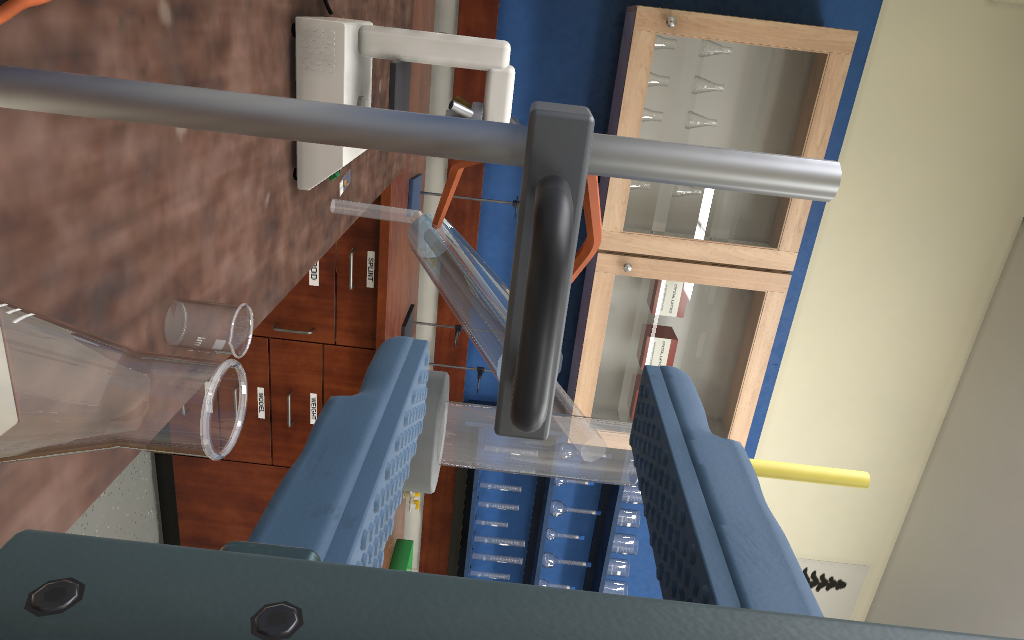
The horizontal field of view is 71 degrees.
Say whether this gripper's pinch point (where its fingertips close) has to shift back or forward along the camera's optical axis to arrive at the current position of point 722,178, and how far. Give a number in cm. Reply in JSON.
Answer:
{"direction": "forward", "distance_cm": 4.2}

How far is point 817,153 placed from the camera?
2.388m

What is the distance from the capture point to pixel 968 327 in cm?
293.1

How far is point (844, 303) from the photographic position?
2.911 m

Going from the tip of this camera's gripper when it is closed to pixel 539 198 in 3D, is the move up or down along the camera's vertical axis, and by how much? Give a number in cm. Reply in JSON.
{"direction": "up", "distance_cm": 4.7}

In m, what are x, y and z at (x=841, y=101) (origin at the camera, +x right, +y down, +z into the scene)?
(1.199, -0.795, 2.607)

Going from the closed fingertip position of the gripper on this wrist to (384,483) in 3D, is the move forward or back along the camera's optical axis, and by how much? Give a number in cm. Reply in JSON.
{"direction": "back", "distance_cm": 4.7}

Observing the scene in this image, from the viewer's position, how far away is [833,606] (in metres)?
3.514

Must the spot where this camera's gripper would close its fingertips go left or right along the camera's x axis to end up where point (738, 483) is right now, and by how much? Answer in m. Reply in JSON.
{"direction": "right", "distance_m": 0.033}

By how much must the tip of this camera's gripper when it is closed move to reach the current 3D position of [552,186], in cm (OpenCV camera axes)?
(0.6, -5.1, 2.4)

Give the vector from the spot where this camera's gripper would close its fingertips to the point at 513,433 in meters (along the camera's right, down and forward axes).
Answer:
(-0.004, 0.021, 0.070)

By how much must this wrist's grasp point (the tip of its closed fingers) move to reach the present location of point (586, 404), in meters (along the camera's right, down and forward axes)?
(0.285, 0.313, 2.624)

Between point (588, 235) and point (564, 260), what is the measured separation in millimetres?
92

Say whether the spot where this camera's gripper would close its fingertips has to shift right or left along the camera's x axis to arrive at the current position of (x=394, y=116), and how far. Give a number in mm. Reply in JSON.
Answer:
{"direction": "left", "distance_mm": 38}

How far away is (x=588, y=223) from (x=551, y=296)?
0.277 ft

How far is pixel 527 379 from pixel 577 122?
0.071m

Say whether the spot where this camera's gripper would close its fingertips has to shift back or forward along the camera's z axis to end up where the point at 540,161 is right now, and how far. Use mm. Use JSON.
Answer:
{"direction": "forward", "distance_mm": 36}

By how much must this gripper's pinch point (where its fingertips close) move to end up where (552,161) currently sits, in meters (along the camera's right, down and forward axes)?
(0.007, -0.060, 0.035)

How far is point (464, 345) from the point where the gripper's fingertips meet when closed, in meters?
2.865

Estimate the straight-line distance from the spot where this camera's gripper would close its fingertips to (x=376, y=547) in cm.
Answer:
6.1
